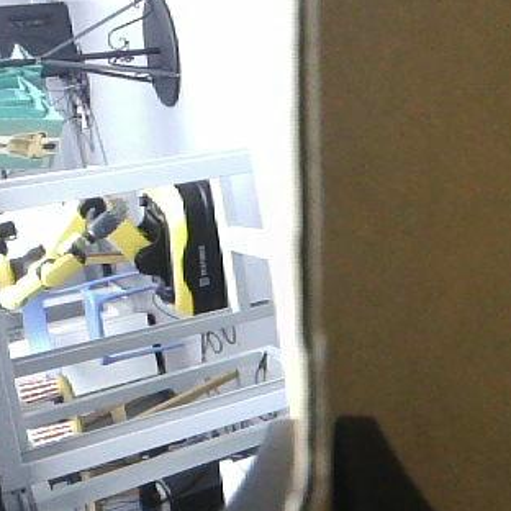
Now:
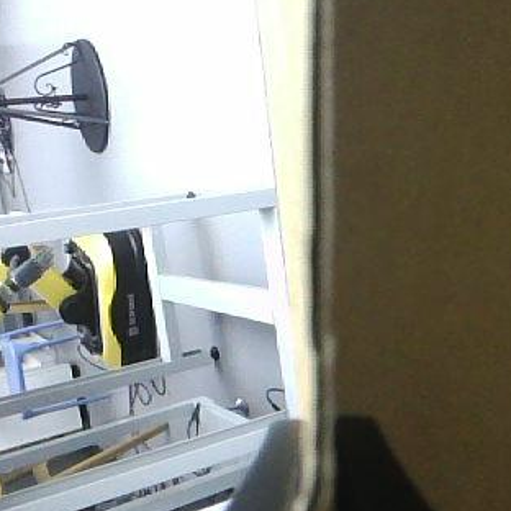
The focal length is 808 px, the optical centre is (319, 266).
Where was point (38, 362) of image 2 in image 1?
[116, 311]
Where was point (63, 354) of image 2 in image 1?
[139, 303]
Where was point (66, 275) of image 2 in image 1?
[140, 227]
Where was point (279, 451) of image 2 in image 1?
on the gripper
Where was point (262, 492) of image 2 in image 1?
on the gripper
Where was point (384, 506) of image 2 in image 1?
on the gripper
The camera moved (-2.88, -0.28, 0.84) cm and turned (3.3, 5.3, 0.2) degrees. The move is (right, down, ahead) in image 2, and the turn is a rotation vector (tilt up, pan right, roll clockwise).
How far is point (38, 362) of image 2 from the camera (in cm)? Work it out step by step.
In image 1: (116, 311)
Lens distortion: small
With the camera's turn undone = (116, 311) rotated by (-3.3, -5.3, -0.2) degrees = (33, 361)
Parallax in x = 33 − 38 = -5 px, too small to triangulate
Depth by eye ≈ 396.9 cm
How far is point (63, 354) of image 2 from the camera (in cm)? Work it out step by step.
In image 1: (139, 303)
Lens distortion: small
With the camera's turn undone = (139, 303) rotated by (-3.3, -5.3, -0.2) degrees = (58, 352)
Parallax in x = 58 − 63 = -5 px, too small to triangulate
Depth by eye ≈ 403.3 cm
